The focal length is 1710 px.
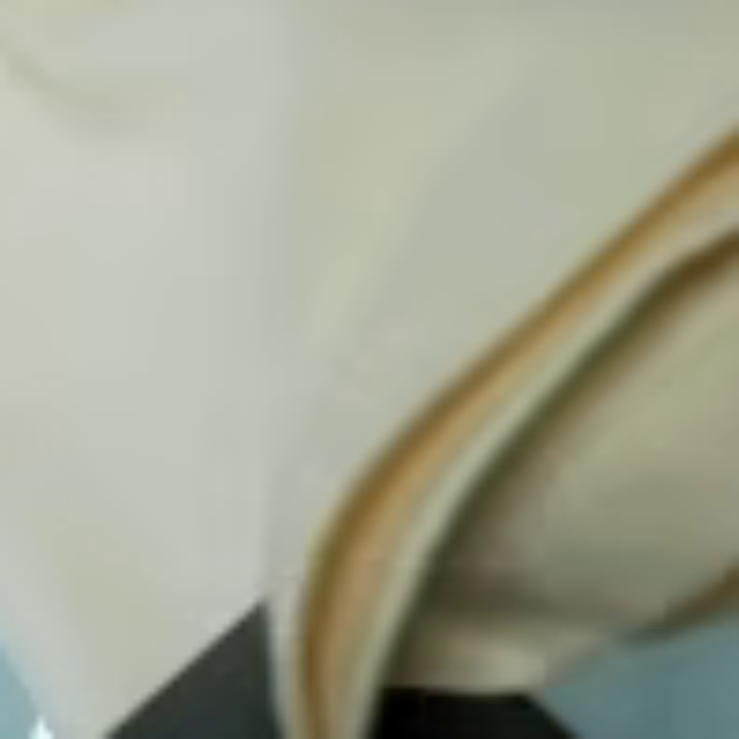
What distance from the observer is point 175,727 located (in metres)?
0.152

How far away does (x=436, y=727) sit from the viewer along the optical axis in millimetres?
154

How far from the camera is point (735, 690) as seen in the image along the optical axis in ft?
0.957

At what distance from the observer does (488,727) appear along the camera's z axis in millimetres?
154
